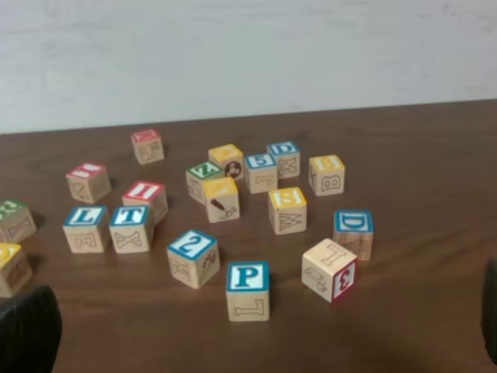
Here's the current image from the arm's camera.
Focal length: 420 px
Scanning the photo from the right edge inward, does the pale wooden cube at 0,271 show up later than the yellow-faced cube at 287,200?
yes

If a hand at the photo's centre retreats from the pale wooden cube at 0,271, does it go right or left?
right

